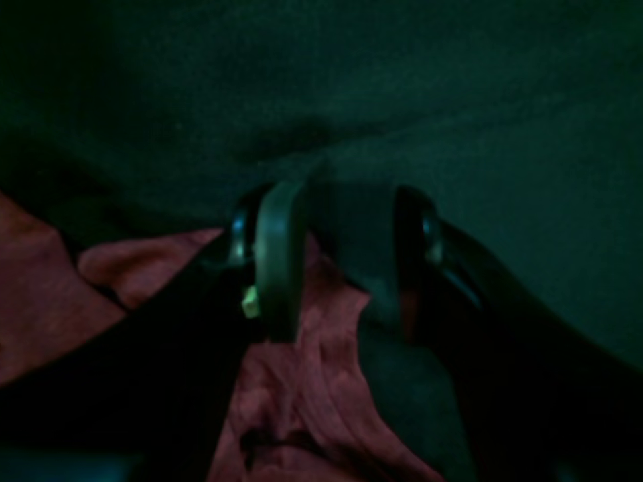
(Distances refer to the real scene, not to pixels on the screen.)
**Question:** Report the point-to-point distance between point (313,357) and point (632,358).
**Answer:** ~17.8 centimetres

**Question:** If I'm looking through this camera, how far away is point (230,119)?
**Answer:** ~14.5 centimetres

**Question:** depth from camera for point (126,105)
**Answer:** ~14.0 centimetres

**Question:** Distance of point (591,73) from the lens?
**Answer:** ~15.6 centimetres

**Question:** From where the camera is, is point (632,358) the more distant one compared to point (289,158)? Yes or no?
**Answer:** yes

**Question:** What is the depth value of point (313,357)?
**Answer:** ~14.7 centimetres

